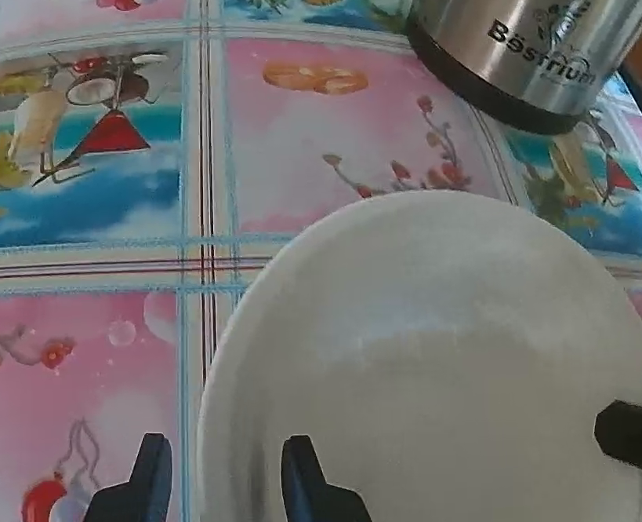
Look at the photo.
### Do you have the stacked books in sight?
No

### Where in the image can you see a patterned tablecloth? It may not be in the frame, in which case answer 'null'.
(25, 387)

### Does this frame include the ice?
No

